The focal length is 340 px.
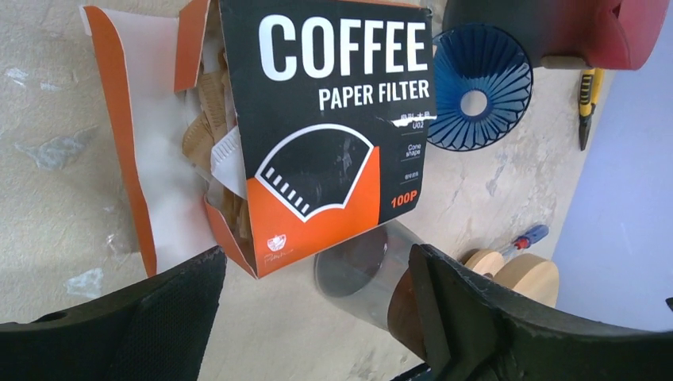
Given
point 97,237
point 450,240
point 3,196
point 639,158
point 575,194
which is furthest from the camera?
point 575,194

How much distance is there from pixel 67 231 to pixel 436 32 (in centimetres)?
29.1

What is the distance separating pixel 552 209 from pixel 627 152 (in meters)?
0.20

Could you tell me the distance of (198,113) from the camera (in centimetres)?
17.0

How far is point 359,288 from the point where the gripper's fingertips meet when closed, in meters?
0.12

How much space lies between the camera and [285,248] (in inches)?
7.06

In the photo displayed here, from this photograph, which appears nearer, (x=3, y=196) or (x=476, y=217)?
(x=3, y=196)

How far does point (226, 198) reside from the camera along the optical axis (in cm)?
17.4

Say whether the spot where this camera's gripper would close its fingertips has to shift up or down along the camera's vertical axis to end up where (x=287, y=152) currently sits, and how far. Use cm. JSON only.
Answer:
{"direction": "up", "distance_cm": 4.4}

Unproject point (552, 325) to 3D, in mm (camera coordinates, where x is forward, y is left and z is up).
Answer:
(66, -41, -26)

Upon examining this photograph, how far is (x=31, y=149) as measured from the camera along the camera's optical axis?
146mm

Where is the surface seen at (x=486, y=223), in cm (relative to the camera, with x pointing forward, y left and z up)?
(45.2, -19.3, -4.0)

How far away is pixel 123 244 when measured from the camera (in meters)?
0.18

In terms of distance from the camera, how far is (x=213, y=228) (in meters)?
0.20

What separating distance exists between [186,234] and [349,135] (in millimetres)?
106

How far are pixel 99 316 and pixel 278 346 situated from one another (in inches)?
8.80

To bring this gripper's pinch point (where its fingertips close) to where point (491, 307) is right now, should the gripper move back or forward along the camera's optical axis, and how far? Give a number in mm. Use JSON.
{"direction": "back", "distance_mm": 68}

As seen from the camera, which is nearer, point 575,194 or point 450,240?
point 450,240

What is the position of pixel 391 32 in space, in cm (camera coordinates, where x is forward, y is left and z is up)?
(18.8, -2.8, 8.9)

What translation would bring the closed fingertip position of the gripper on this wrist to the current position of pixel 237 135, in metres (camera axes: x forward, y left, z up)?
(0.001, 0.038, 0.050)

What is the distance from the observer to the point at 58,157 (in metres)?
0.15

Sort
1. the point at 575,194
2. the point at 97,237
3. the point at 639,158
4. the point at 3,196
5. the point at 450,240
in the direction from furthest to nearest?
the point at 575,194
the point at 639,158
the point at 450,240
the point at 97,237
the point at 3,196

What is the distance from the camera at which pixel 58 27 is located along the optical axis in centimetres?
14.1

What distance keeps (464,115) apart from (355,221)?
0.18 m

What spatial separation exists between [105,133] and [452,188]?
316mm

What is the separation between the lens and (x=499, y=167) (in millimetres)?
429

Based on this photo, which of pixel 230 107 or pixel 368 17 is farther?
pixel 368 17
